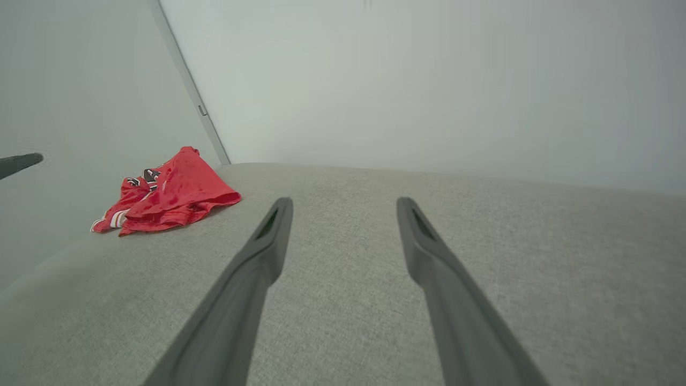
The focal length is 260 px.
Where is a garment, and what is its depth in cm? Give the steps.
Pixel: (177, 195)
Edge pixels: (91, 229), (215, 172)
Size in pixels = sqrt((215 - 91)**2 + (229 - 172)**2) = 136 px
Actual size ~ 23.0 cm
Distance = focal length * actual size / size in pixels = 260 * 23.0 / 136 = 44.0 cm
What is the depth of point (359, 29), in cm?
49.6
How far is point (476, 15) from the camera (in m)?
0.39
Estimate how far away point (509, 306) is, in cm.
16.7
